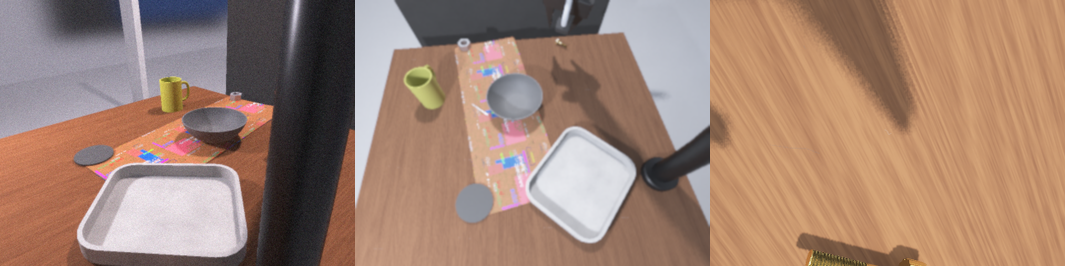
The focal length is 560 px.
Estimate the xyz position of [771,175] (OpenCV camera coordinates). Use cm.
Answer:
(-4.2, 1.5, 20.2)

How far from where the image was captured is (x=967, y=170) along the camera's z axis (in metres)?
0.210

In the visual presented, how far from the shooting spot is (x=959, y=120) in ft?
0.659

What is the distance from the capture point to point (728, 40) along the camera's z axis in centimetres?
18.0

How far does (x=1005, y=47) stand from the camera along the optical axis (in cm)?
19.1

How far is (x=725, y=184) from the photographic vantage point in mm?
202

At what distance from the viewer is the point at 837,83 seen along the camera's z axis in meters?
0.190

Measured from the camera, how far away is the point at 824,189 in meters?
0.207

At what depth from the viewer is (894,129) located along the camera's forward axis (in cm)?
20.0

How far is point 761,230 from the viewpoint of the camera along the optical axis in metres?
0.212
